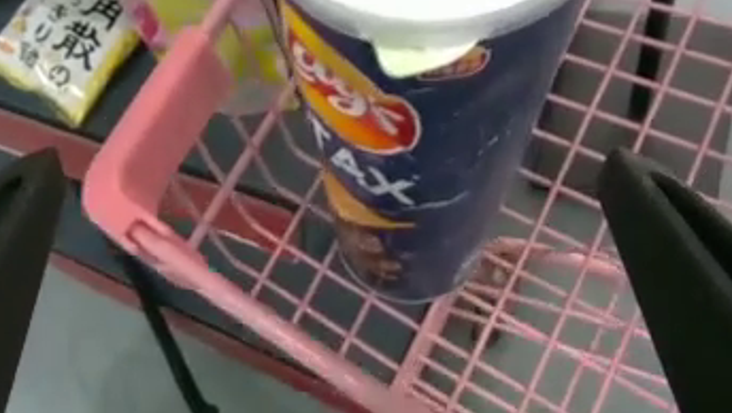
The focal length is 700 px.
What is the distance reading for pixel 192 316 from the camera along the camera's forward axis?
2.950ft

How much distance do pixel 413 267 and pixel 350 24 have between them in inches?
5.74

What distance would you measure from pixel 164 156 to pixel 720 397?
7.26 inches

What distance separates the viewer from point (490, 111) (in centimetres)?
15.4

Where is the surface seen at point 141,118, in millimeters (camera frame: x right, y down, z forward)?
(-76, -29, 224)

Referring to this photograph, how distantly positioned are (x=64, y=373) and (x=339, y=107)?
105.0 cm

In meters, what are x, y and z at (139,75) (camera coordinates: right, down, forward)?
(-0.178, -0.102, 0.523)

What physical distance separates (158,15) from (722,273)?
41.0 centimetres

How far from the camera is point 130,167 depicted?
0.221m

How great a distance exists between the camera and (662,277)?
111mm

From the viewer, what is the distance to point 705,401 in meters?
0.101

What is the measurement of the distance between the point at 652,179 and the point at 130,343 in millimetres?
1035

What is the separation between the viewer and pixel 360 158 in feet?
0.602

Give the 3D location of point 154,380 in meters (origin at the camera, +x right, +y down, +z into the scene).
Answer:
(-0.328, 0.267, 1.037)

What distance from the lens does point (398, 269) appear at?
263mm

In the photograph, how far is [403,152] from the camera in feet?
0.553

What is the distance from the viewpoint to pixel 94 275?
39.58 inches

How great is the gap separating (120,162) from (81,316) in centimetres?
93.6
